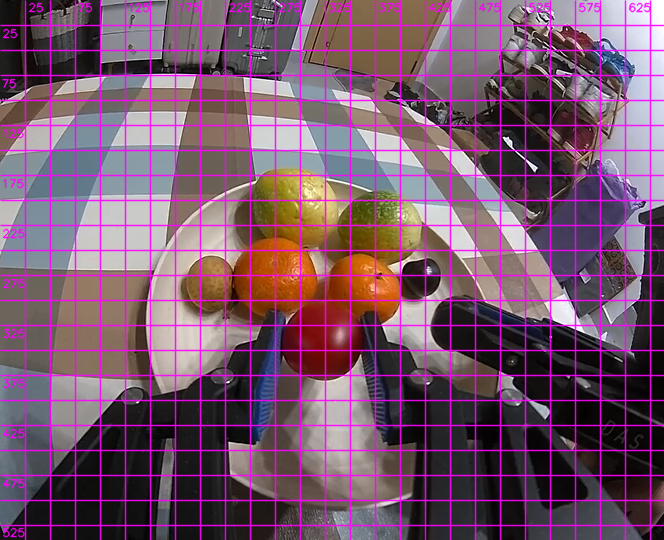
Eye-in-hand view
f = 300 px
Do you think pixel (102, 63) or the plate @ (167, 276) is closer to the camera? The plate @ (167, 276)
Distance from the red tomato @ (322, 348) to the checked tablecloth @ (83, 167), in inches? 9.2 inches
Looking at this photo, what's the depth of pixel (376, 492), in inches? 4.3 inches
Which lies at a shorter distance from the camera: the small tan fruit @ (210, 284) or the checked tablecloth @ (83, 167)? The small tan fruit
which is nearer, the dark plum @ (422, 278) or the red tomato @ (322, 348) The red tomato
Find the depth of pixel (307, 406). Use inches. 5.5 inches
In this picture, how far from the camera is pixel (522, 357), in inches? 4.2 inches
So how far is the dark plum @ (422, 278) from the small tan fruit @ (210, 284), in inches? 5.0 inches
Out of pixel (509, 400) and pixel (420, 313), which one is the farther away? Pixel (420, 313)
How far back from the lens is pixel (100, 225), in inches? 6.1 inches
